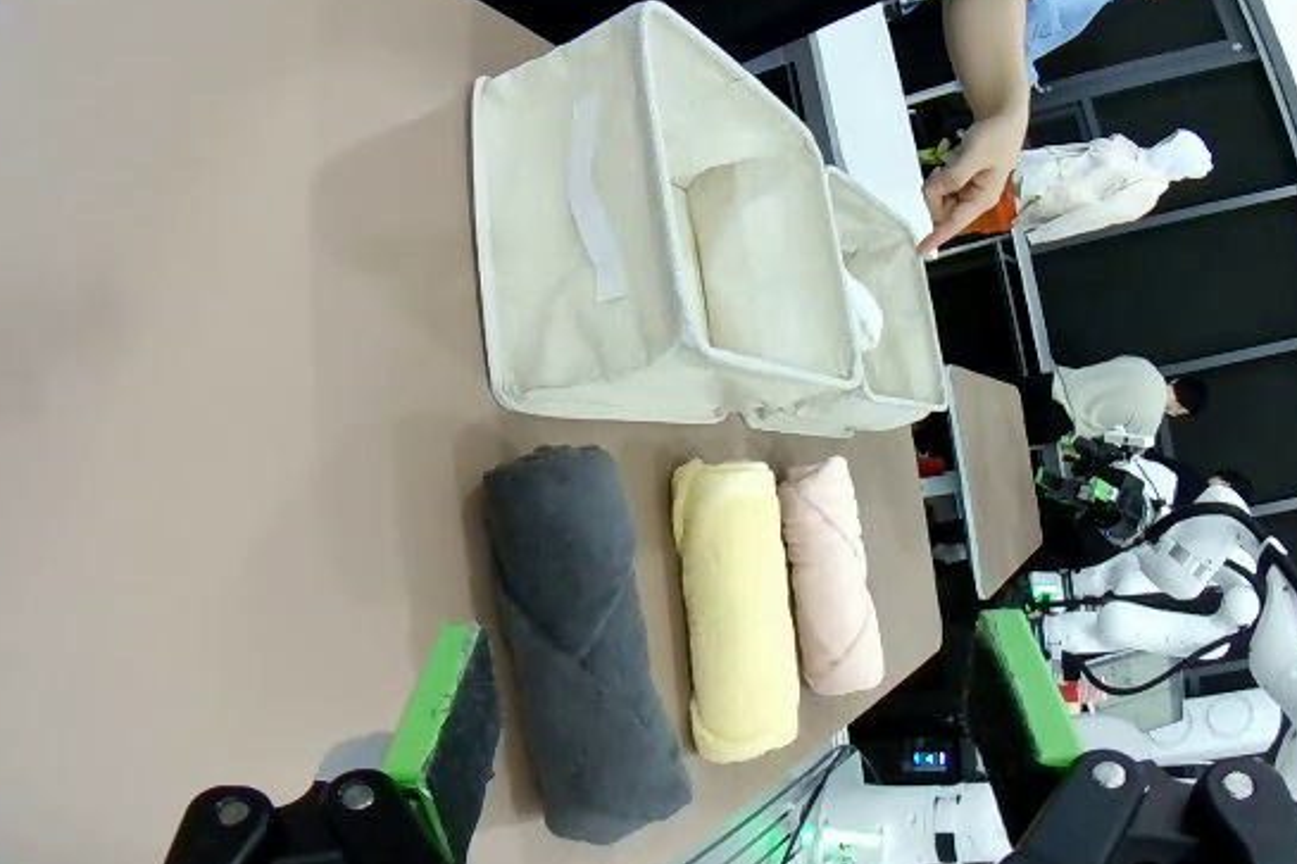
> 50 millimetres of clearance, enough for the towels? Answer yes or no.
No.
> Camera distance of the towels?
420 millimetres.
